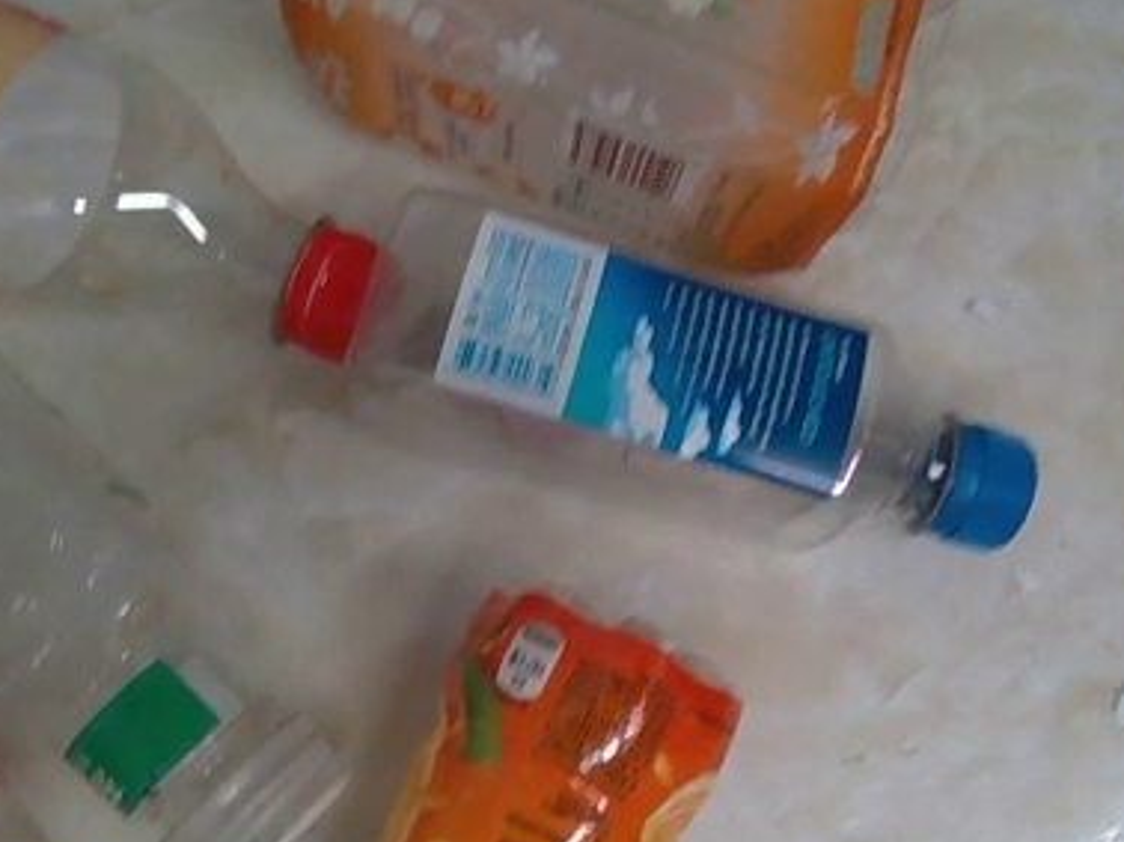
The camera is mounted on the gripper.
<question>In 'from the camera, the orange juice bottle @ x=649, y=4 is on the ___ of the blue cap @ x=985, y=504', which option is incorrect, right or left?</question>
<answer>right</answer>
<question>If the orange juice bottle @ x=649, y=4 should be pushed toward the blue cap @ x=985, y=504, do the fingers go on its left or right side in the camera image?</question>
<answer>left</answer>
